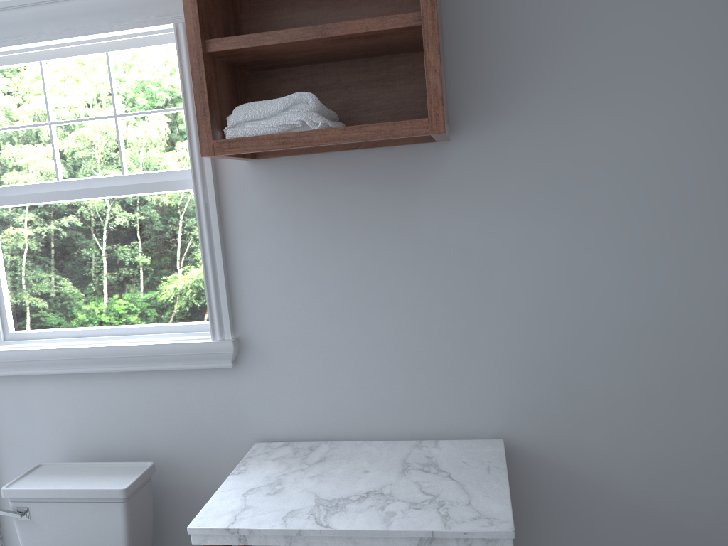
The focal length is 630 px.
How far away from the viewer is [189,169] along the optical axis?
7.00 feet

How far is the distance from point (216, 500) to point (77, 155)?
44.5 feet

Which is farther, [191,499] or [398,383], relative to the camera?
[191,499]

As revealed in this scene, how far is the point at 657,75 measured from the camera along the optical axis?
179cm

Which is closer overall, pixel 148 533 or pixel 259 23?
pixel 259 23

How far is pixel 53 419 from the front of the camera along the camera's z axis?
229cm

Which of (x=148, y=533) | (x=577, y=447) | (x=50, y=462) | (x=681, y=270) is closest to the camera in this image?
(x=681, y=270)

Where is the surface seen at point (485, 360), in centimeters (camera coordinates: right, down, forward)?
(39, 28, 199)

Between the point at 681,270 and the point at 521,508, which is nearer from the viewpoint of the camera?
the point at 681,270

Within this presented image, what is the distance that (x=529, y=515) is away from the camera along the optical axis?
204 cm

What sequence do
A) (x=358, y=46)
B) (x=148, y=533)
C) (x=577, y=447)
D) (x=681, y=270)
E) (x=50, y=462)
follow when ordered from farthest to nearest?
(x=50, y=462) → (x=148, y=533) → (x=577, y=447) → (x=681, y=270) → (x=358, y=46)

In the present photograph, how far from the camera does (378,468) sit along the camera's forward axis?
1.88 m

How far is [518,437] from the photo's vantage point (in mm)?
2010

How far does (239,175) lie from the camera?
204 centimetres

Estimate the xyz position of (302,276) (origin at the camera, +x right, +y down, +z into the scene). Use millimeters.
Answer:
(-200, 10, 2051)

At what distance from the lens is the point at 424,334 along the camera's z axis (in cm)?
201

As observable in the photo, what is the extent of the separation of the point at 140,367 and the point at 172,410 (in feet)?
0.61

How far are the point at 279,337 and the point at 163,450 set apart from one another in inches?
24.1

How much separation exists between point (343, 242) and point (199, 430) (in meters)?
0.84

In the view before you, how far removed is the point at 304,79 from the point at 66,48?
87 centimetres

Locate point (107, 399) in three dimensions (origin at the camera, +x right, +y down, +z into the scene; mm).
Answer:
(-909, 448, 2236)

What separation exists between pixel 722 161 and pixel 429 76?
91 centimetres

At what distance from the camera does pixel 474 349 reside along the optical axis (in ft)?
6.54
